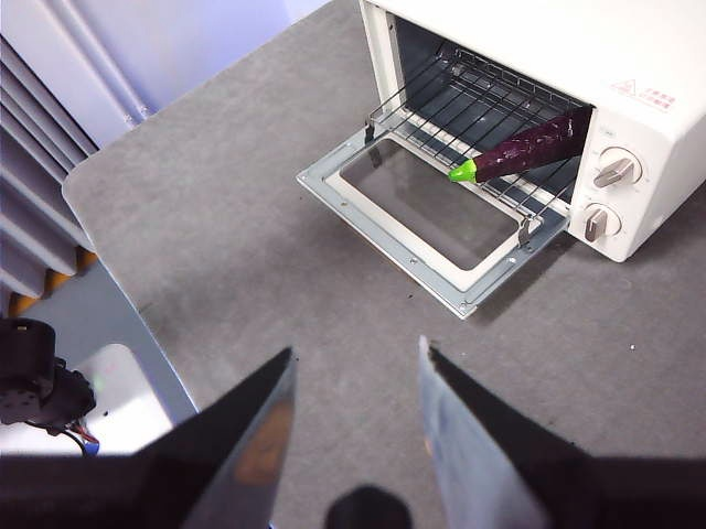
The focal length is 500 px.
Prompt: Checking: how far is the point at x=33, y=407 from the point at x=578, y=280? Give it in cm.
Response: About 55.4 cm

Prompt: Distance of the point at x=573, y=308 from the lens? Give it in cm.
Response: About 51.7 cm

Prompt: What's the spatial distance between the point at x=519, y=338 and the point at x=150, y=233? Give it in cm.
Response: About 49.6 cm

